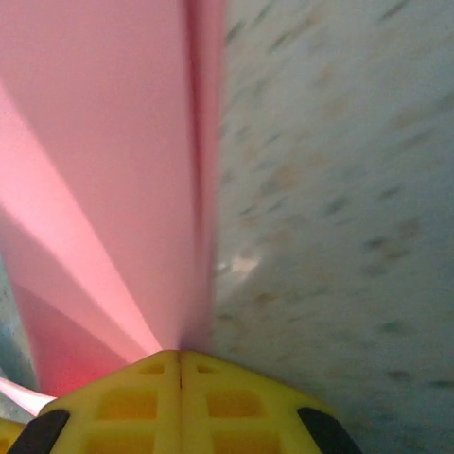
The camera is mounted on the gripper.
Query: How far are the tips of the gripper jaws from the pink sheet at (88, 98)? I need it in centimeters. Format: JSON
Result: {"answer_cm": 7.1}
